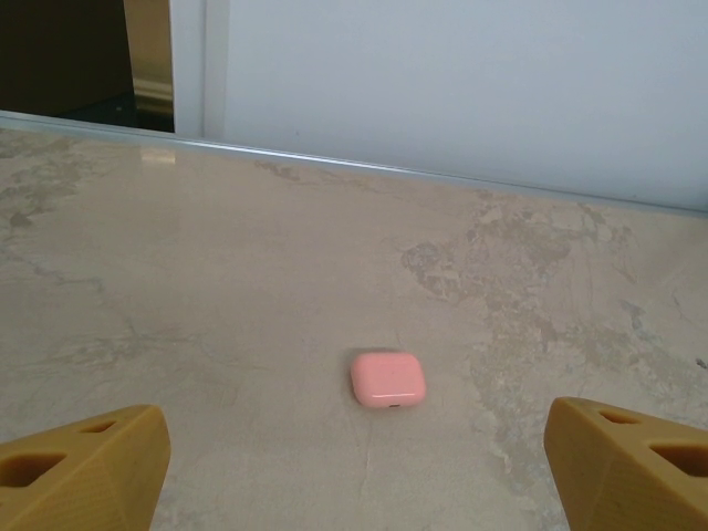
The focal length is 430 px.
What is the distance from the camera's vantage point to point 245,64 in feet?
1.760

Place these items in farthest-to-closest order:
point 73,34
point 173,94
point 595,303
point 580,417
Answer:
point 73,34
point 173,94
point 595,303
point 580,417

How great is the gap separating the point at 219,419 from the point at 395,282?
21.3cm

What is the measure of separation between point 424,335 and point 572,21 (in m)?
0.445

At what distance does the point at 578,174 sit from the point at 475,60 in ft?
1.014

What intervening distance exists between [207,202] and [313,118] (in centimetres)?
22.9

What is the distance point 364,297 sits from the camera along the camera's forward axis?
0.417m

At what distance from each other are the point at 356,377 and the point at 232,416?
0.097 m

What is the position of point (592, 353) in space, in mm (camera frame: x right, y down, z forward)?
(251, 94, 443)

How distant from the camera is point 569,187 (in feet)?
2.484

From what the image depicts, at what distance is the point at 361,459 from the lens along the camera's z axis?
31.5 centimetres

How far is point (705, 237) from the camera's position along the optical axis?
0.665 metres

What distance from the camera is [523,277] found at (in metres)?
0.495

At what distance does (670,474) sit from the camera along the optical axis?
60 millimetres

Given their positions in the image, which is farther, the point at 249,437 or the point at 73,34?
the point at 73,34

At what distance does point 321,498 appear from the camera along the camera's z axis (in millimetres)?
291

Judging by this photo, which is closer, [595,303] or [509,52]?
[595,303]

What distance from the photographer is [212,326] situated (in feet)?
1.169

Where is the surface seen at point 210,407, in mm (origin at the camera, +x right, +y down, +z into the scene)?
(-101, 105, 312)

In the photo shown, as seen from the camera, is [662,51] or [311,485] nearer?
[311,485]

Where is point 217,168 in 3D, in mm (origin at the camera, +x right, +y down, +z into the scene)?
(-150, -106, 488)

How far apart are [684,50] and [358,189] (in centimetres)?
48.9

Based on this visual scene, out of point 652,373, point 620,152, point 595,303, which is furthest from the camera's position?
point 620,152
